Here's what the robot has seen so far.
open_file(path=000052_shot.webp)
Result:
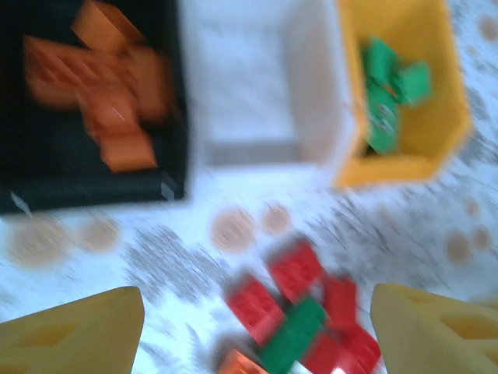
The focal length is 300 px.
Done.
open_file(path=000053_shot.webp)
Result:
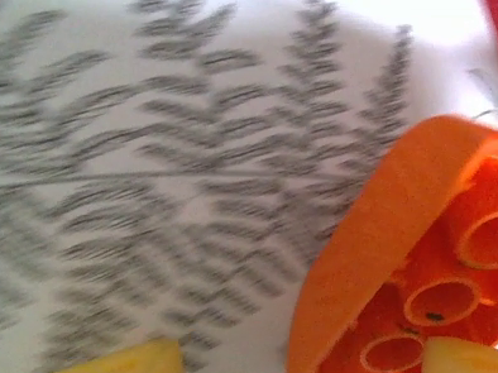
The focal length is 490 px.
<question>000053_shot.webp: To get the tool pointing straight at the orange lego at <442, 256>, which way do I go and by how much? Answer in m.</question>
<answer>0.023 m to the right and 0.025 m up, roughly.</answer>
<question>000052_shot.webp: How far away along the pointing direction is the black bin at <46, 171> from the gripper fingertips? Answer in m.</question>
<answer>0.138 m more.</answer>
